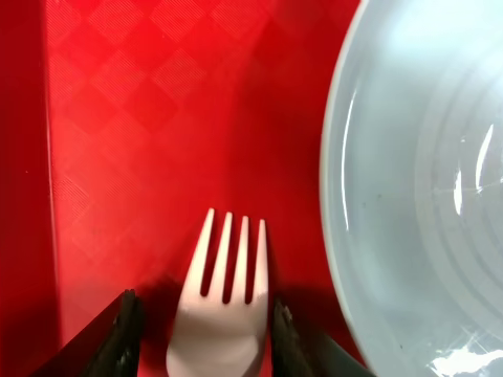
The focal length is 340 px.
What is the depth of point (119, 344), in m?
0.073
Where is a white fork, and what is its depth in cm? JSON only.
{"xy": [217, 345], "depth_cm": 9.3}
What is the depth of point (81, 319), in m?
0.100
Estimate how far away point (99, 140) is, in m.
0.100
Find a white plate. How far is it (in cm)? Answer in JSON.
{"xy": [431, 165], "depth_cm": 10.1}
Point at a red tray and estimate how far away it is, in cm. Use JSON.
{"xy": [145, 101], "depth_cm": 10.0}
